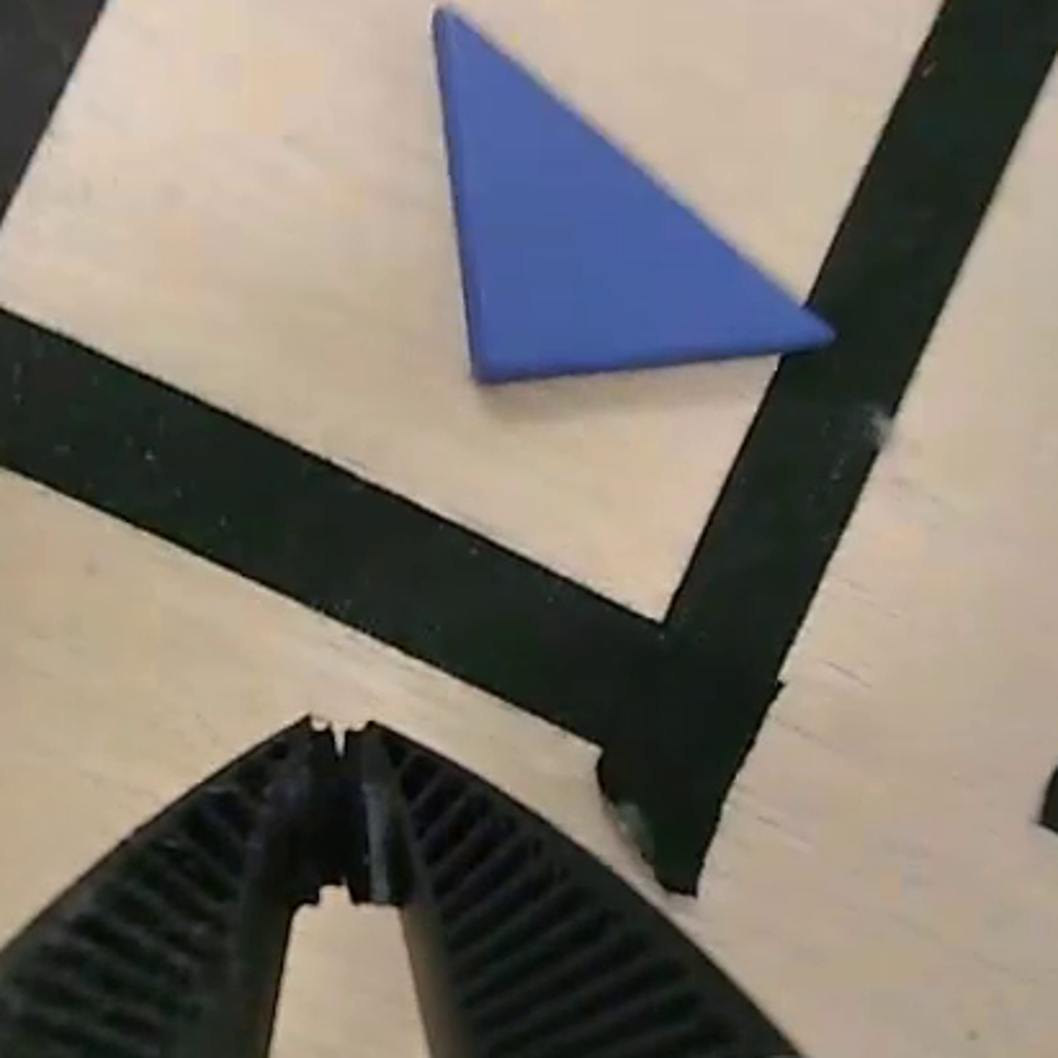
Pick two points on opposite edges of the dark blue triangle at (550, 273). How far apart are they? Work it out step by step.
True size ~ 3.4 cm
Edges: (471, 368), (642, 165)
Size in pixels = sqrt((642 - 471)**2 + (368 - 165)**2) = 265 px
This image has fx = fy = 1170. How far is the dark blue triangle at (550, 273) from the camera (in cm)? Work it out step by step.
Depth = focal length * true size / size in pixels = 1170 * 3.4 / 265 = 15.0 cm
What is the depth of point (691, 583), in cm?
16.0
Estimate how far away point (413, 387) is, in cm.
15.5
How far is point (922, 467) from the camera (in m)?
0.163
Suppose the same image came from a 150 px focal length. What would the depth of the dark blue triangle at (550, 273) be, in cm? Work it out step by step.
Depth = focal length * true size / size in pixels = 150 * 3.4 / 265 = 1.9 cm
